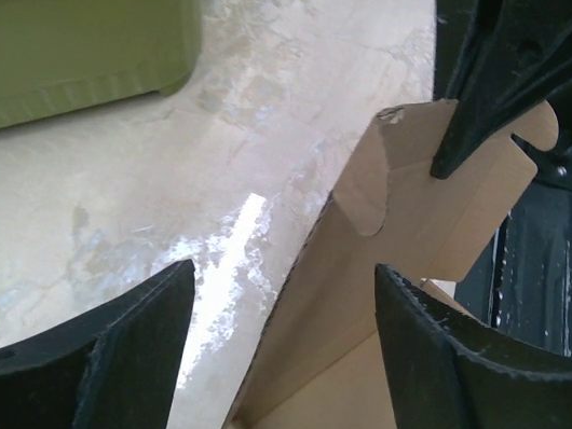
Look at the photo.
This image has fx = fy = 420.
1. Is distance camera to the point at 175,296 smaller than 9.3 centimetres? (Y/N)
N.
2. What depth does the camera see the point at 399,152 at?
14.0 centimetres.
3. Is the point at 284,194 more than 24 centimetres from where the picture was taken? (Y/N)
Y.
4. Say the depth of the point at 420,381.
9.0 centimetres.
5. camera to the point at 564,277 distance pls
38.1 centimetres.
